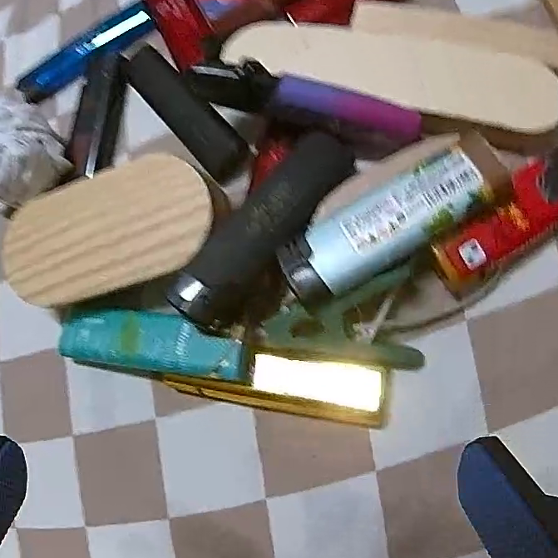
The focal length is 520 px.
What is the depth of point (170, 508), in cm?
18.0
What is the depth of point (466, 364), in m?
0.158
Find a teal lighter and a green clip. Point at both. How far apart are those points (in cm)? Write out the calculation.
Teal lighter: pixel (149, 343), depth ≈ 18.1 cm
Green clip: pixel (324, 331), depth ≈ 16.6 cm
Difference in the image plane ≈ 6.0 cm
Depth difference = 18.1 - 16.6 = 1.5 cm
Total distance = √(difference in the image plane² + depth difference²) = √(6.0² + 1.5²) = 6.2 cm
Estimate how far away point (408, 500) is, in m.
0.154
